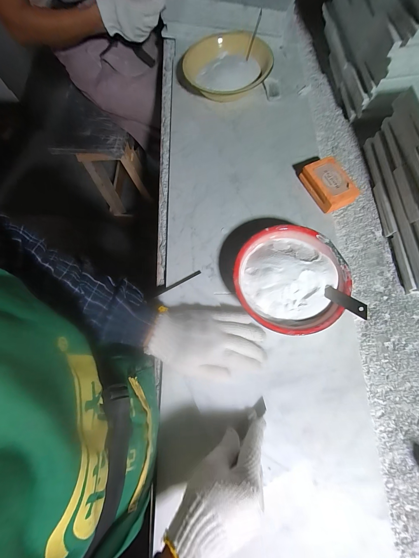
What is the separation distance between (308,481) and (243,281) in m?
0.283

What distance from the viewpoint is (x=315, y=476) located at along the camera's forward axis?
306 mm

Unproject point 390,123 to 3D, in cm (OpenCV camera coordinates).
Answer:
(31.5, -27.1, 39.8)

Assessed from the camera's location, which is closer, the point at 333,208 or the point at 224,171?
the point at 333,208

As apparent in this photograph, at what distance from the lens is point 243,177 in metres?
0.445

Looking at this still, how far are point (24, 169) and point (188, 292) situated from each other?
1.824 m

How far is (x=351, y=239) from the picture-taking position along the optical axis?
1.349ft

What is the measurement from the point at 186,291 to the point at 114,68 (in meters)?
0.714

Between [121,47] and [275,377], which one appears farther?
[121,47]

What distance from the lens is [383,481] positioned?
30.8cm

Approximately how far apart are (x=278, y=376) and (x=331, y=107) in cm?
57.1

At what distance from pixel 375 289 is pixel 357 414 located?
0.197 metres

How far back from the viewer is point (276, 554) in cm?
28.6

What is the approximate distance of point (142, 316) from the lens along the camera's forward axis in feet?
1.029

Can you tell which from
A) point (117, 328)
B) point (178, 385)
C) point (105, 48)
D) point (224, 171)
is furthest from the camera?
point (105, 48)

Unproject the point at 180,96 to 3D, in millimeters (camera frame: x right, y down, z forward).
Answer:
(-66, -416, 521)

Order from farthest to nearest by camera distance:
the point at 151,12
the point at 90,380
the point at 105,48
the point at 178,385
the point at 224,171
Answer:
the point at 105,48 → the point at 151,12 → the point at 224,171 → the point at 178,385 → the point at 90,380

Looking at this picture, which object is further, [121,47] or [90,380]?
[121,47]

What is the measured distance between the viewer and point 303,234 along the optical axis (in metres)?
0.362

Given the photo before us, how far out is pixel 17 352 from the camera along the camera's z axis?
157 millimetres

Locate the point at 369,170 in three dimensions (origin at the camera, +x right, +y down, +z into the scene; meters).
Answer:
(0.315, -0.214, 0.449)

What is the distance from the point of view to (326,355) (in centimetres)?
34.9

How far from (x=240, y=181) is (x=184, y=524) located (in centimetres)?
49.2
